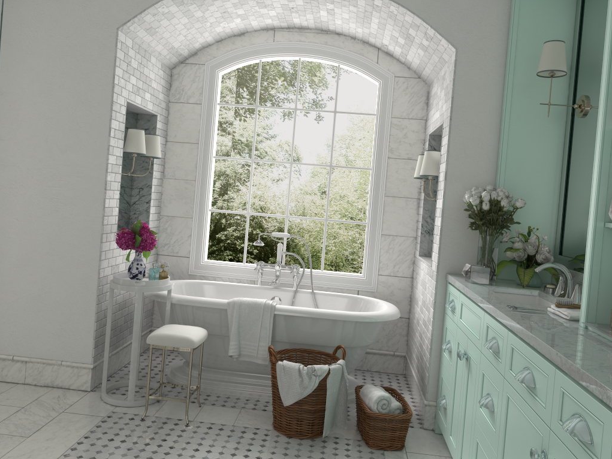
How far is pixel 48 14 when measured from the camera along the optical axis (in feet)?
13.0

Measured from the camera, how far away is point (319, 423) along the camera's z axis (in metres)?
3.60

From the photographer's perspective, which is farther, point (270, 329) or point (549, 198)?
point (270, 329)

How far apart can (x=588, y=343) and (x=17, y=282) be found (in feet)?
12.7

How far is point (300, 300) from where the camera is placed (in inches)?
191

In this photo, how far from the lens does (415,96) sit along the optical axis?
4.96m

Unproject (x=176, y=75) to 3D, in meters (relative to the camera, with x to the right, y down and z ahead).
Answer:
(-1.26, -1.51, 5.12)

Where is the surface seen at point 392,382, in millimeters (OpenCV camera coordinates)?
(788, 1382, 4880)

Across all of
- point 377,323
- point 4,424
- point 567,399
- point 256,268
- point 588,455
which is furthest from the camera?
point 256,268

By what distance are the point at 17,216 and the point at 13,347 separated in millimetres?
1006

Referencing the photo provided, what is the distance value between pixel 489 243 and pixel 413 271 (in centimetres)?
155

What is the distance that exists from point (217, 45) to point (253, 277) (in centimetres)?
228

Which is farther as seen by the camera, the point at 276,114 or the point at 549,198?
the point at 276,114

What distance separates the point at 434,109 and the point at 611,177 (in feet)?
7.90

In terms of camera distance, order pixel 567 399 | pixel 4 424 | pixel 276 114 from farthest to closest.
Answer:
pixel 276 114 > pixel 4 424 > pixel 567 399

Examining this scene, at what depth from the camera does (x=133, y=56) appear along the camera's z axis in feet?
13.9

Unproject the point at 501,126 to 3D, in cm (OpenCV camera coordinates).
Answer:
(138, -73, 373)

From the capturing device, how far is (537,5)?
11.9ft

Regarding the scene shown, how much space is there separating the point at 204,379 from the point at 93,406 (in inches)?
33.5

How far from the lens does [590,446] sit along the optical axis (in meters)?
1.58

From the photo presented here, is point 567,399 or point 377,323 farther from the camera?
point 377,323

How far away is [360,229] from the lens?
1015cm

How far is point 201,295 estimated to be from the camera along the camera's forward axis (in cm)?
488
